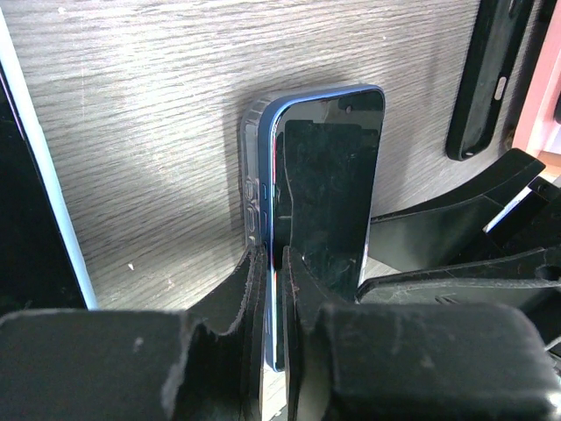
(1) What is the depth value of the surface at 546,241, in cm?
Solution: About 17.6 cm.
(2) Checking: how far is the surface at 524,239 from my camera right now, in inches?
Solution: About 7.3 in.
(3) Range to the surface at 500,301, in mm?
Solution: About 157 mm.
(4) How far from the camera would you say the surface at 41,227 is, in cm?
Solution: About 8.6 cm.
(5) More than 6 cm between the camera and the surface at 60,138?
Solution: Yes.
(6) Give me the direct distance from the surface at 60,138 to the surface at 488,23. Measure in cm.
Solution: About 27.6 cm.
